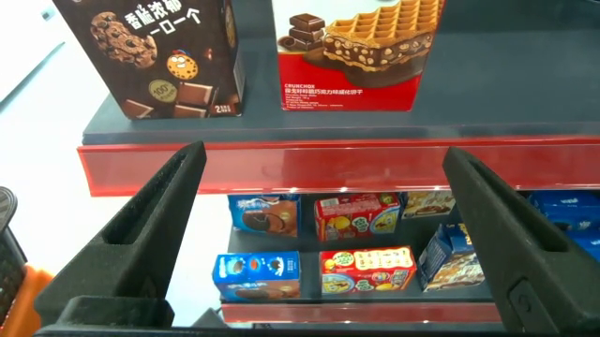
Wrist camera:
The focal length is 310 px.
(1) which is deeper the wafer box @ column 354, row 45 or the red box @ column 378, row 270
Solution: red box
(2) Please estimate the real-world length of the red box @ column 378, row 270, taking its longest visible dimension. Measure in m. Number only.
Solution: 0.137
